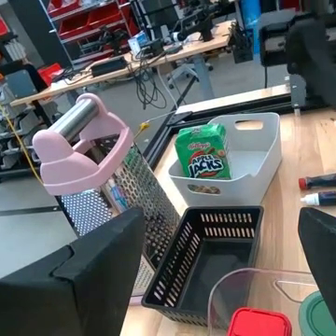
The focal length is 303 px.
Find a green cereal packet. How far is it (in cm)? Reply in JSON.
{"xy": [202, 152], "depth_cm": 46.3}
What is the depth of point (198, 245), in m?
0.43
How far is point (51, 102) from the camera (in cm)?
301.1
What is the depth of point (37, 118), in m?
2.81
